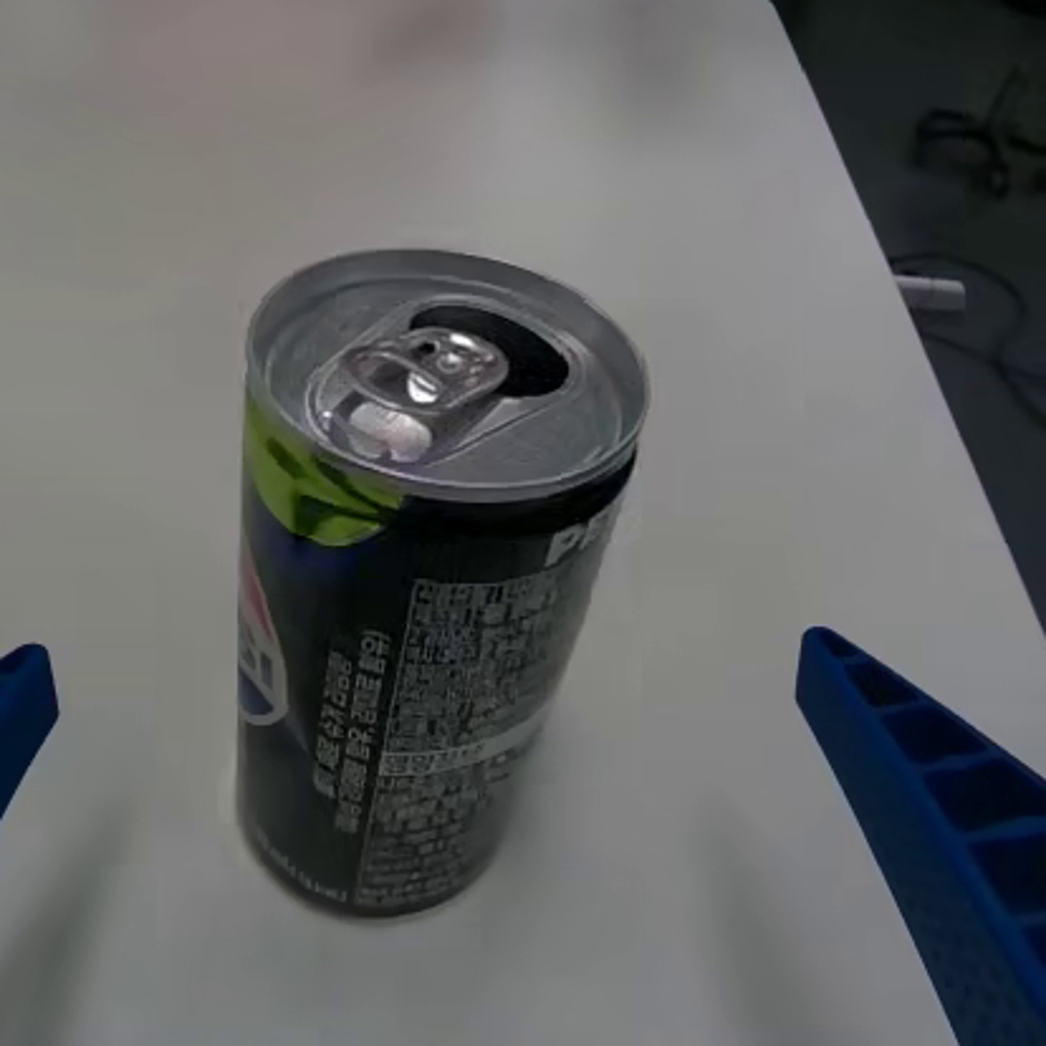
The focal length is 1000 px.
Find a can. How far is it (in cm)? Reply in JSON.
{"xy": [428, 501], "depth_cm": 11.1}
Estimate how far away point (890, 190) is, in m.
2.63
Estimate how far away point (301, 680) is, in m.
0.14
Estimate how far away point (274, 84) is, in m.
0.46
